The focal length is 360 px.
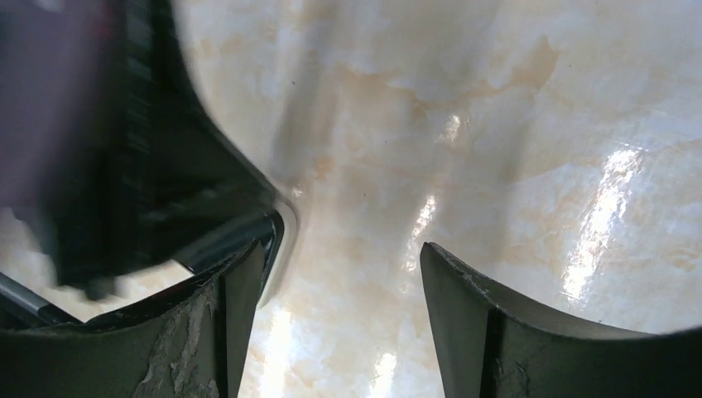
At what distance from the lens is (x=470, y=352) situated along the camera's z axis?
9.1 cm

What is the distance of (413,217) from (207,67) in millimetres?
154

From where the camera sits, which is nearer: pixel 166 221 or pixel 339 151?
pixel 166 221

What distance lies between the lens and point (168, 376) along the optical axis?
70 millimetres

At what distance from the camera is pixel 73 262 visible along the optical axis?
0.101 m

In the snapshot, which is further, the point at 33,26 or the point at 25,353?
the point at 33,26

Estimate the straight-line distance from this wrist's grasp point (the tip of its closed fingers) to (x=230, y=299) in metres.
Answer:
0.054

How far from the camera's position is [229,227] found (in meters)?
0.167

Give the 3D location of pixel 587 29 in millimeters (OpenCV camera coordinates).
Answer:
(95, -69, 142)

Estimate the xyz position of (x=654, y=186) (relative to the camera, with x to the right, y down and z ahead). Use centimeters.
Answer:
(12.3, -0.6, 14.3)

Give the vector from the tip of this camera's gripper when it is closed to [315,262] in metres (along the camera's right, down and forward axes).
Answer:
(-0.017, 0.016, 0.066)

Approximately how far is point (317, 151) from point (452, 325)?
124 millimetres

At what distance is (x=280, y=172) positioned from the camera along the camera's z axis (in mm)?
212

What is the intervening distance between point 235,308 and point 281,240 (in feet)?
0.355

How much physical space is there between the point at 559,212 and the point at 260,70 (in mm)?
171

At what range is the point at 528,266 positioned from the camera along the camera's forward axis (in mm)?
168

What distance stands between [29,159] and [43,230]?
2.3cm

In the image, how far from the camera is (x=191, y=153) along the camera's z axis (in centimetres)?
13.0

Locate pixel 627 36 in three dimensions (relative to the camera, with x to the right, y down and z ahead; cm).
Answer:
(10.7, -6.4, 13.7)

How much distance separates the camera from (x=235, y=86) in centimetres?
21.2

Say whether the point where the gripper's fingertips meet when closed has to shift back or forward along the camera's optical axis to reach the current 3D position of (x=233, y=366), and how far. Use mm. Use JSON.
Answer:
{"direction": "back", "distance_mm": 39}

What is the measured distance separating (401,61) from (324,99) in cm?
4.5

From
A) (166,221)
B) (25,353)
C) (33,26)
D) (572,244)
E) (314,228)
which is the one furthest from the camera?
(314,228)

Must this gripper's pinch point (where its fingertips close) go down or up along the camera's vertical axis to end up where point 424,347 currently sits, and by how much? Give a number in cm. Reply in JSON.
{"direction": "down", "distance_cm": 6.1}

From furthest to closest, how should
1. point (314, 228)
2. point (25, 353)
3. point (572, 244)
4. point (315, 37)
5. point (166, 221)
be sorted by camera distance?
point (314, 228)
point (315, 37)
point (572, 244)
point (166, 221)
point (25, 353)

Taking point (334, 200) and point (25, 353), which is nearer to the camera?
point (25, 353)

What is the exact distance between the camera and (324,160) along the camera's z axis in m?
0.199
